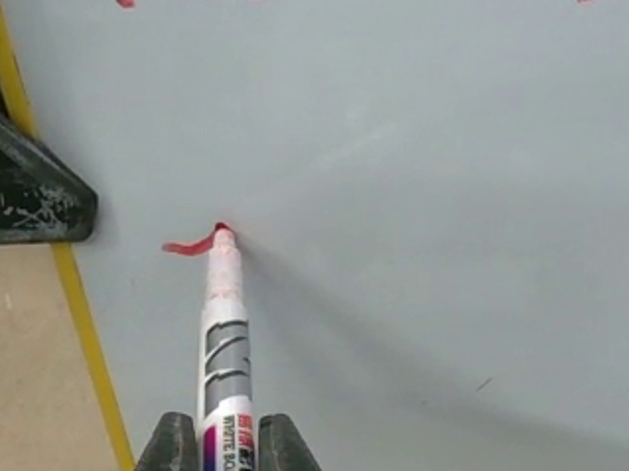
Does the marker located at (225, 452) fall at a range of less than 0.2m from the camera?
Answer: yes
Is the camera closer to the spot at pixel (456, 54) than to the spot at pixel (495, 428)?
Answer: yes
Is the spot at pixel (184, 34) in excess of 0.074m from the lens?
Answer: yes
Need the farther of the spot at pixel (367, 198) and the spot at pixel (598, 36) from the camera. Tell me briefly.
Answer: the spot at pixel (367, 198)
